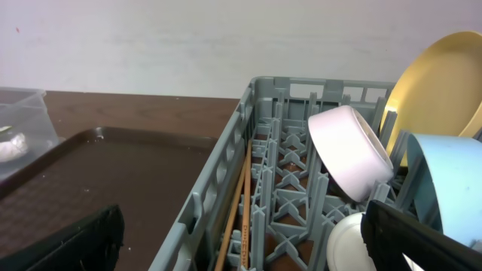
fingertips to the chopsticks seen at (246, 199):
22 cm.
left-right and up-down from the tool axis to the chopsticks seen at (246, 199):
Right: 1 cm and down: 13 cm.
